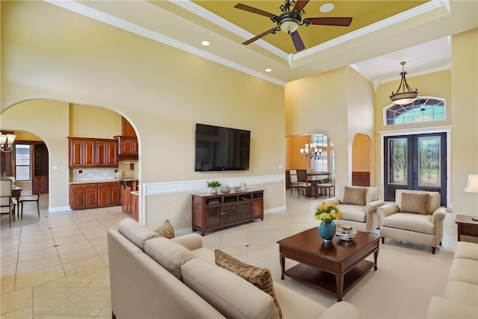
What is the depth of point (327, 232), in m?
2.97
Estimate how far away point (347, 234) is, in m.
3.05
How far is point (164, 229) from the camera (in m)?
2.48
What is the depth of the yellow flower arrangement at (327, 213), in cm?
305.1
